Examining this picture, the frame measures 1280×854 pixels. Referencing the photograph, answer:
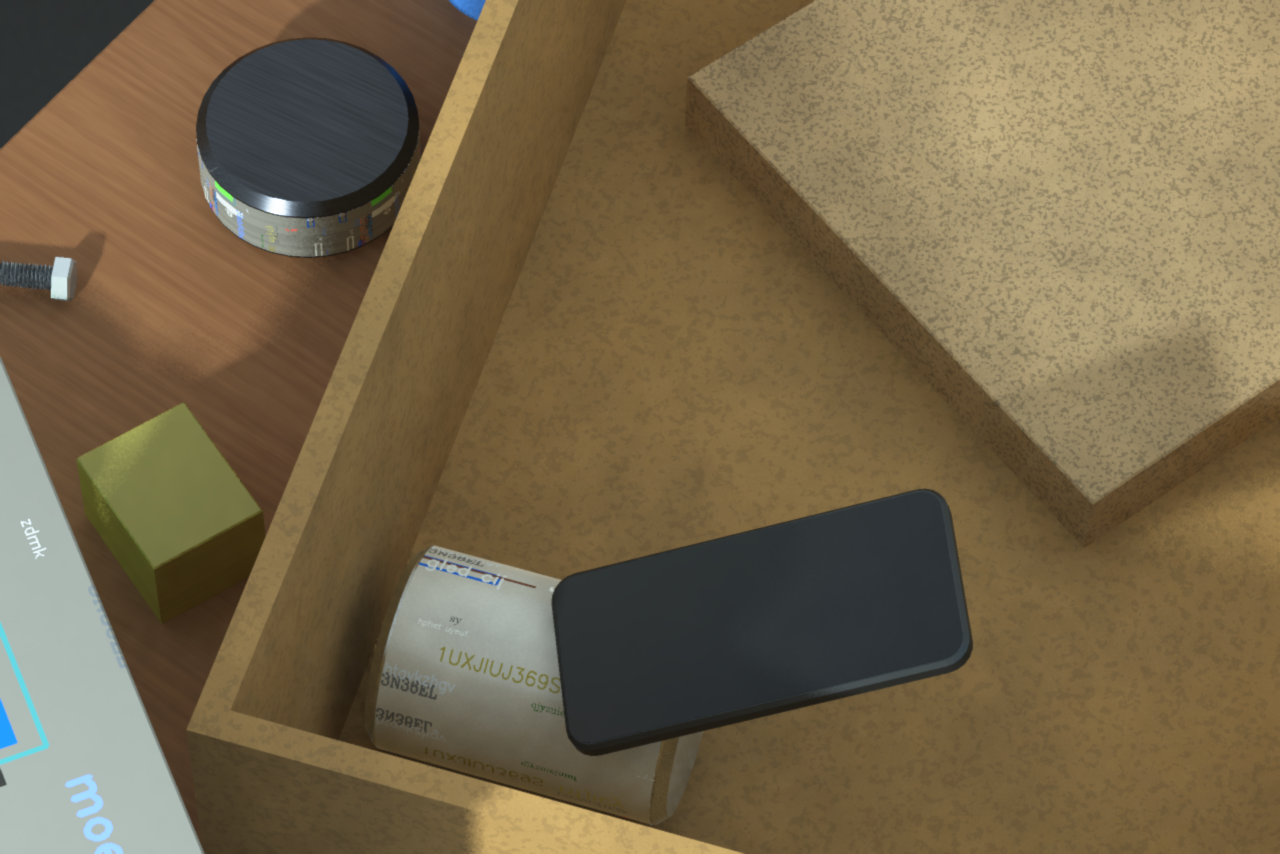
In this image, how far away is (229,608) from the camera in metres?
1.681

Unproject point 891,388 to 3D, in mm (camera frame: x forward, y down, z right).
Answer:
(1734, -14, 94)

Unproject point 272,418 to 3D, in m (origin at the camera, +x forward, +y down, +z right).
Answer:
(1.726, -0.003, -0.137)

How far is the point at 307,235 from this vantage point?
1.748 metres

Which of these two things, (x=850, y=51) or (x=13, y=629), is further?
(x=850, y=51)

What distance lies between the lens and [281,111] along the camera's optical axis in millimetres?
1760

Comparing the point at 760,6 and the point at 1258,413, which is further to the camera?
the point at 760,6

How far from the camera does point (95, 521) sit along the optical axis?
169.1cm

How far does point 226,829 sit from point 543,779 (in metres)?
0.134

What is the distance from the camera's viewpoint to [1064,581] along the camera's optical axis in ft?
5.544

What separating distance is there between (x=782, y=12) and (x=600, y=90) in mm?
82

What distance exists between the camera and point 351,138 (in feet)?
5.752

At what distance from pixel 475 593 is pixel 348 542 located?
5.1 centimetres

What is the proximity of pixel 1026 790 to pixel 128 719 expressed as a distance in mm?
413

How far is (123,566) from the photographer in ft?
5.532

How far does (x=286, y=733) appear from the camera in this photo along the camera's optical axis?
57.49 inches

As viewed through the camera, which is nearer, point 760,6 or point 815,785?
point 815,785
